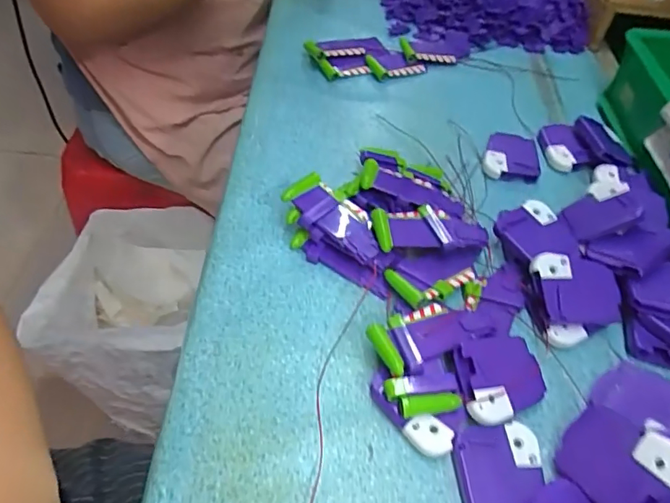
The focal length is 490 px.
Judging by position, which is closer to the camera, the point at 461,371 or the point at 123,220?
the point at 461,371

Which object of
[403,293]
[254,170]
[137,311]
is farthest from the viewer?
[137,311]

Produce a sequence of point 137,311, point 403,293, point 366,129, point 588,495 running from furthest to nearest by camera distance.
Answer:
point 137,311 > point 366,129 > point 403,293 > point 588,495

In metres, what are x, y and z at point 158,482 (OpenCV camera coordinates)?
(-0.102, 0.133, 0.288)

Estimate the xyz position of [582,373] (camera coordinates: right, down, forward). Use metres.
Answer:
(0.175, 0.086, 0.342)

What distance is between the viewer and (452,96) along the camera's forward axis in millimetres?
528

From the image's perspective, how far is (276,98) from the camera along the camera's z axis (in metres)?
0.51

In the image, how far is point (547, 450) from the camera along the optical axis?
30.8cm

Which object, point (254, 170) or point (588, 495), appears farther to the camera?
point (254, 170)

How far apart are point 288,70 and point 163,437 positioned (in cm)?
39.4

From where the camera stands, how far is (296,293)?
1.211ft

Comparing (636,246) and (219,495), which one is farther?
(636,246)

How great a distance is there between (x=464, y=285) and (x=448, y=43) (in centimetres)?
35.3

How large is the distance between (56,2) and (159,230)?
402 millimetres

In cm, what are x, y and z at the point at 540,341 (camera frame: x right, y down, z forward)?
(14.8, 6.5, 35.0)

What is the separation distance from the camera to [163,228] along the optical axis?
851 millimetres

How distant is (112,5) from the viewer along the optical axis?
1.699 feet

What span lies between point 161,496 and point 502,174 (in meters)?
0.37

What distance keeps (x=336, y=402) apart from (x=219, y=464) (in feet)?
0.26

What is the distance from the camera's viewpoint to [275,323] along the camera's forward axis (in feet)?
1.16

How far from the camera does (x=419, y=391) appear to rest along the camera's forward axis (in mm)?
305

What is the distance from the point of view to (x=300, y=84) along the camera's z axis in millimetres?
528

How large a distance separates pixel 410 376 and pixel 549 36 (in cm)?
50.1
